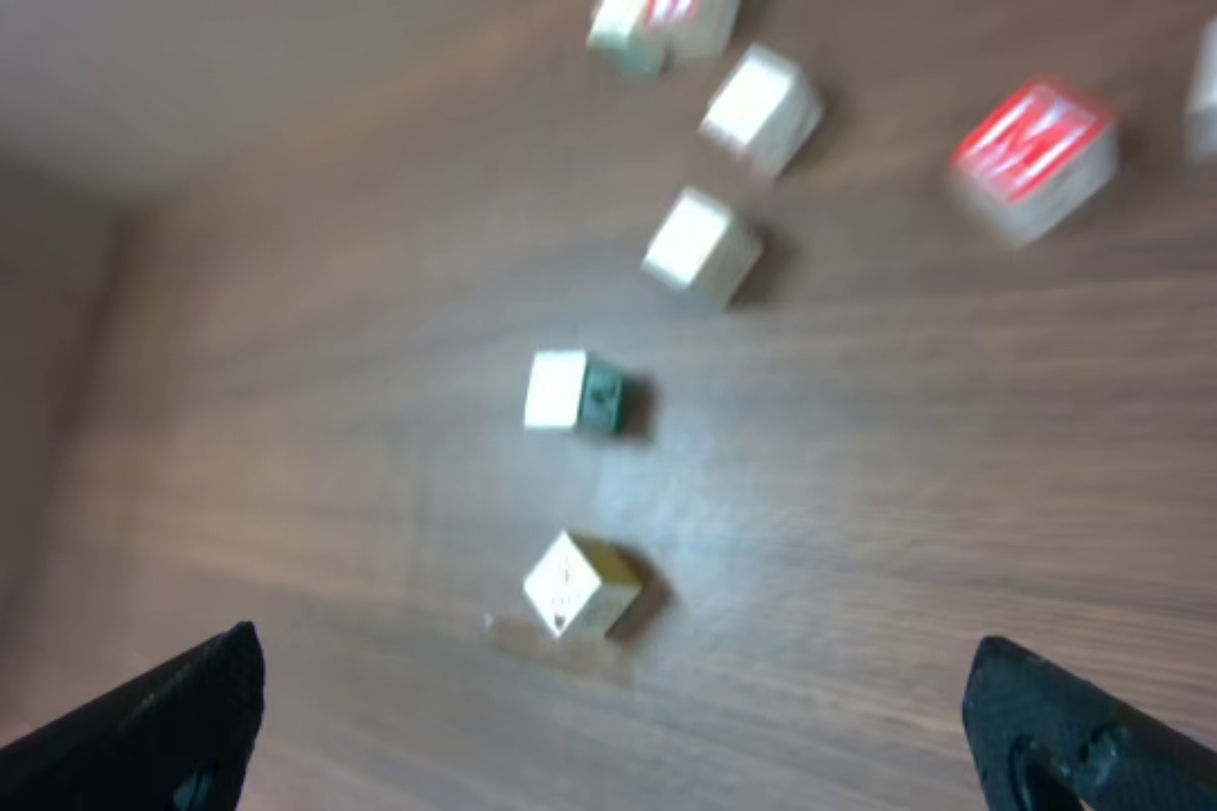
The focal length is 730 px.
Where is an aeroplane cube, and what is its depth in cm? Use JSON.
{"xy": [765, 111], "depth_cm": 29.3}
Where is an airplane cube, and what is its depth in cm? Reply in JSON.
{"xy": [1035, 161], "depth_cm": 22.2}
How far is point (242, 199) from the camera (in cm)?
65.3
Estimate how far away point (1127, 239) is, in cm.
22.8
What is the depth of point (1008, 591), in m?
0.22
